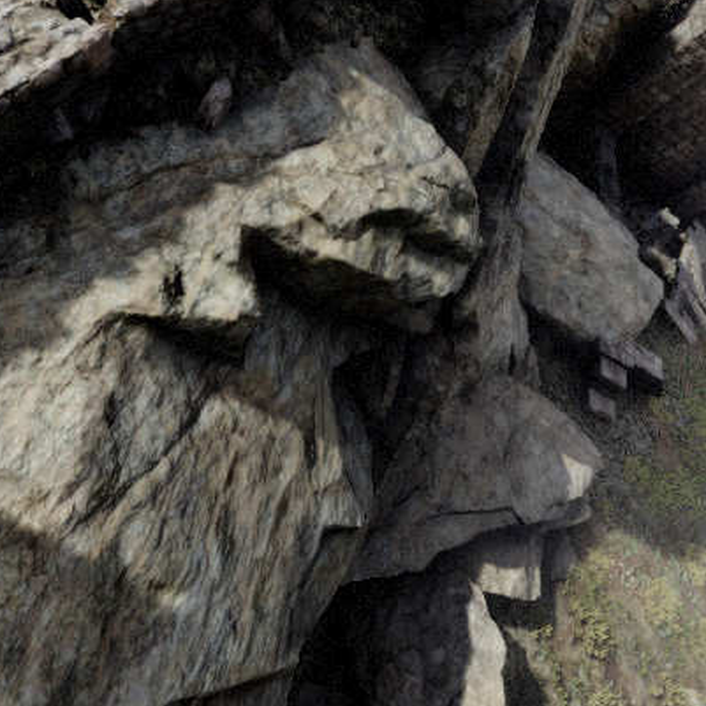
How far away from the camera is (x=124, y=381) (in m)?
3.93

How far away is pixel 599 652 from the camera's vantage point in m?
13.0

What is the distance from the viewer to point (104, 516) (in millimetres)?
3630

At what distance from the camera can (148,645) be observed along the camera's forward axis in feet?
12.4

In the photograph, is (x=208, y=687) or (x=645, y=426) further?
(x=645, y=426)

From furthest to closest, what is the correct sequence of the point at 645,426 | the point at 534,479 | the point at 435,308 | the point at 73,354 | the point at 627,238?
the point at 627,238
the point at 645,426
the point at 534,479
the point at 435,308
the point at 73,354

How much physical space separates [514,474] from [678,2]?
1916cm

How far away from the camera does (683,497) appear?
16269mm

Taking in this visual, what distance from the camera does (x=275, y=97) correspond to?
18.0 ft

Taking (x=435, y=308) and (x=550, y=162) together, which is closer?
(x=435, y=308)

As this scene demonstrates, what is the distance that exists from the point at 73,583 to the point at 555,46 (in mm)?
10861

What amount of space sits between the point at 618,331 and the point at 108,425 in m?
15.4

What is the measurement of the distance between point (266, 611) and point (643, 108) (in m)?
21.7

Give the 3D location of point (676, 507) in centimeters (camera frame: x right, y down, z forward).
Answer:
(812, 381, 1654)

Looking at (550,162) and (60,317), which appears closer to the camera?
(60,317)

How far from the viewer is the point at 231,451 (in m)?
4.74

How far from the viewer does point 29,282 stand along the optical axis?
3.75 metres

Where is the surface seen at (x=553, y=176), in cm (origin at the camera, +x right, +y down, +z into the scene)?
(584, -535, 1733)

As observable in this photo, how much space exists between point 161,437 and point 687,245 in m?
21.2

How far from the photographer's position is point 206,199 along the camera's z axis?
15.5 ft

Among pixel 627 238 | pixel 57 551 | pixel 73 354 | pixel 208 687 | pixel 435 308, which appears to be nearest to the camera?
pixel 57 551

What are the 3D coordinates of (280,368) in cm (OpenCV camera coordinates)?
(-74, 13, 552)

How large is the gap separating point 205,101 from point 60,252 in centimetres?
195
